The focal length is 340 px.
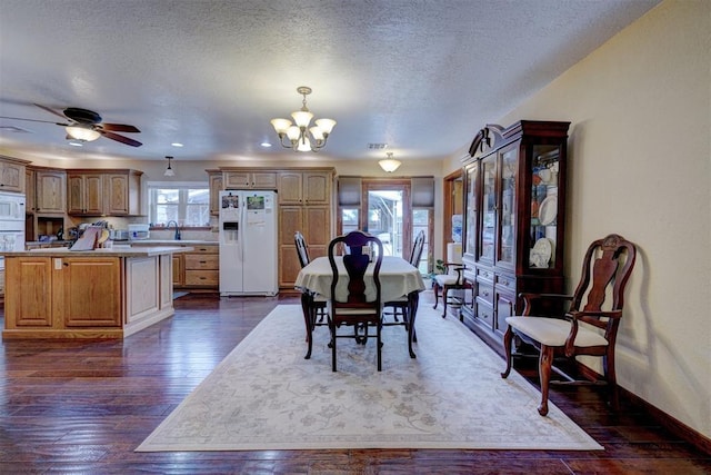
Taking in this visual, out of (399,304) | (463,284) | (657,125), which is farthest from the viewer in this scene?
(463,284)

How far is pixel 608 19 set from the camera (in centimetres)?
214

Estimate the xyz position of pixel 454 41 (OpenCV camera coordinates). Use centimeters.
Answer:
(69, -136, 239)

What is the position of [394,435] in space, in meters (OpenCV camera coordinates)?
(0.22, 1.08, 1.87)

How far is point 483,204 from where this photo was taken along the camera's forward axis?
3.69 metres

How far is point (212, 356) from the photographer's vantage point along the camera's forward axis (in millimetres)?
3066

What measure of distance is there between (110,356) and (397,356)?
258cm

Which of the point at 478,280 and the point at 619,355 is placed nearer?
the point at 619,355

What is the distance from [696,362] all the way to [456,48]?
238cm

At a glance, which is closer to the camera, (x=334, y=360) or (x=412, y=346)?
(x=334, y=360)

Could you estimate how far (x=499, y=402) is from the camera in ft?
7.38

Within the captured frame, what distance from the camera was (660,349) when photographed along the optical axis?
6.61 ft

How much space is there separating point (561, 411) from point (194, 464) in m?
2.14

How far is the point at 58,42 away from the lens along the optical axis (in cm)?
242

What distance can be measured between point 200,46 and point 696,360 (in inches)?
142

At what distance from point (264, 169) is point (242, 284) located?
2.04m

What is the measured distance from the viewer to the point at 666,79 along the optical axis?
1997 mm

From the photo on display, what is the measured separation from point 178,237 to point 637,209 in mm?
6907

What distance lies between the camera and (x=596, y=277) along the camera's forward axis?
2.42 m

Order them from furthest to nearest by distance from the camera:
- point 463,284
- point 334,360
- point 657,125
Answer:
1. point 463,284
2. point 334,360
3. point 657,125

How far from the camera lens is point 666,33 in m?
1.99

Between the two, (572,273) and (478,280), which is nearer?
(572,273)

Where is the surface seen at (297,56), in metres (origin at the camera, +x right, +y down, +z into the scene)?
(-0.44, -1.36, 2.58)
